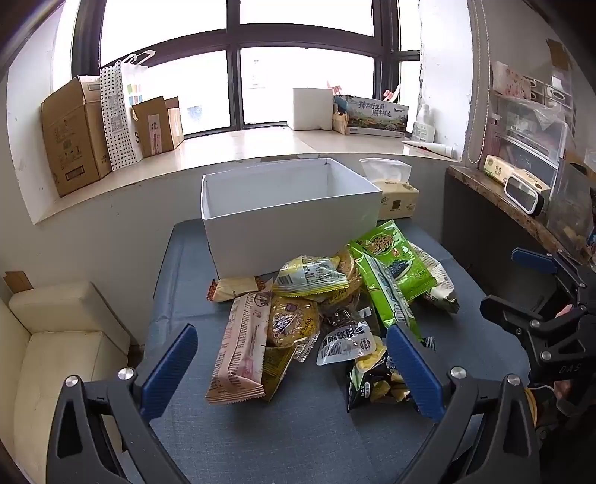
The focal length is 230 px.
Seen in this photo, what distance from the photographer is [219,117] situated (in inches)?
33.52

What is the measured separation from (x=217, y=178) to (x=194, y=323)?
0.30 metres

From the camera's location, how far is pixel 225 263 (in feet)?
1.11

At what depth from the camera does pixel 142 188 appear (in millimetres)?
441

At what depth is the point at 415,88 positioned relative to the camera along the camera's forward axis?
0.70 metres

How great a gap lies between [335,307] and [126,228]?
55.3cm

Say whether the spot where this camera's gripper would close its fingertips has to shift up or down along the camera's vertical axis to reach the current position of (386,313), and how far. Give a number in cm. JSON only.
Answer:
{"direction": "down", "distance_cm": 2.6}

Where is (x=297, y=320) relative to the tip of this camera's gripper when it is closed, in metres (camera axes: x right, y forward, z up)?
(0.005, 0.149, -0.043)

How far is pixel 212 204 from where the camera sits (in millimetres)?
474

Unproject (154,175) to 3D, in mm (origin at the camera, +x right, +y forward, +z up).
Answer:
(-333, 448, 199)

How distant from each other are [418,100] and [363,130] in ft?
1.04

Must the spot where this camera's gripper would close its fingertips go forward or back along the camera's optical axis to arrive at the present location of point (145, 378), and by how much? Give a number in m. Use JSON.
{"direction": "back", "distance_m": 0.068}

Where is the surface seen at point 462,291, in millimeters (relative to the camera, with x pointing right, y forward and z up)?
(307, 331, -60)

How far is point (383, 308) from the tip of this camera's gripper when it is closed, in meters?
0.15

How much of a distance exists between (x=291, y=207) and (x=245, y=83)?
867mm

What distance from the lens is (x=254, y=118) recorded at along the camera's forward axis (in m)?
0.90

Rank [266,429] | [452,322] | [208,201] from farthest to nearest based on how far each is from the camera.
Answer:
[208,201], [452,322], [266,429]

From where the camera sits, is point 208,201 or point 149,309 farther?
point 149,309

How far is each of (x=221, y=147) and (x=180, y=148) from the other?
8.58 inches

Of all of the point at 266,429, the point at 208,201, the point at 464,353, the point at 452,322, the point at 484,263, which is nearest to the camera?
the point at 266,429

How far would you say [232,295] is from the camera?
1.034 feet

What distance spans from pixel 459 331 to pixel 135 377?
0.38 m

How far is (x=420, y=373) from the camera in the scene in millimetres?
73

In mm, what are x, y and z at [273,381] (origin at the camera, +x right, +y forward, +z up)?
(-22, 222, -134)

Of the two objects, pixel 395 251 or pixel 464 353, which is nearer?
pixel 464 353

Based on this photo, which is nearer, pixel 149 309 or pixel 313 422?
pixel 313 422

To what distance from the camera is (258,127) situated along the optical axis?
35.61 inches
